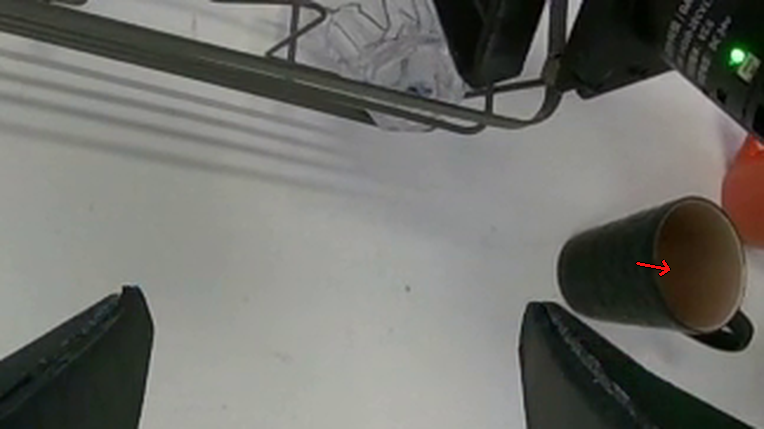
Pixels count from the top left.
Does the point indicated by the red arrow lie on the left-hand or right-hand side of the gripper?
right
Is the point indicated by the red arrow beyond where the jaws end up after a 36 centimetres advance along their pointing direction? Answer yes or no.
no
